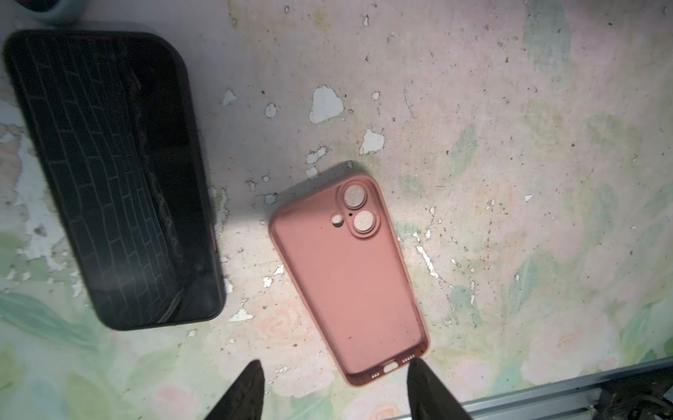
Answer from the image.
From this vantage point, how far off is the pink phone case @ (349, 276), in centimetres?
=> 17.6 cm.
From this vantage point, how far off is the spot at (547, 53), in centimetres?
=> 16.7 cm.
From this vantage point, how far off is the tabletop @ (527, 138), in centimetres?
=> 17.8 cm.
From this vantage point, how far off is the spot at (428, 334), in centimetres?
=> 20.0 cm.
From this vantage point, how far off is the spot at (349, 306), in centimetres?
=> 18.1 cm.
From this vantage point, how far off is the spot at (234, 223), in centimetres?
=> 15.7 cm.
